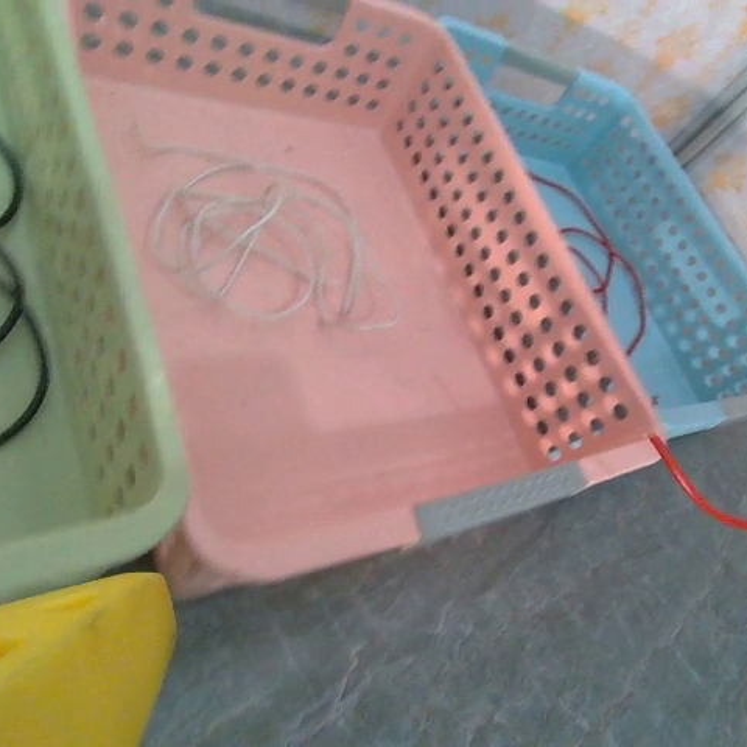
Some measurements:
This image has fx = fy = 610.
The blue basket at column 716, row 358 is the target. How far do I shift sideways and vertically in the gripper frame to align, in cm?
The in-plane displacement from the gripper axis to the blue basket at column 716, row 358 amounts to 19.3 centimetres to the right and 11.8 centimetres down.
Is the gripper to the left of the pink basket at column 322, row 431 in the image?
Nope
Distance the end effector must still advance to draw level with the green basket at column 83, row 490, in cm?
Around 10.2 centimetres forward.
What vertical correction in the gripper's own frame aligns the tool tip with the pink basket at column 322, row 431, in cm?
The up/down move of the end effector in its own frame that lines it up with the pink basket at column 322, row 431 is 7.2 centimetres down.
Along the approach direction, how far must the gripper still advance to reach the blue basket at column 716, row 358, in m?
The blue basket at column 716, row 358 is 0.354 metres ahead.
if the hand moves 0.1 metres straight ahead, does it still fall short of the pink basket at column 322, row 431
Yep
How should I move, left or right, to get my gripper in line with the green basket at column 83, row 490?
I'd say left.
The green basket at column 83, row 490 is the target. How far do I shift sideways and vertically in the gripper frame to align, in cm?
It's 13.1 centimetres to the left and 5.7 centimetres down.
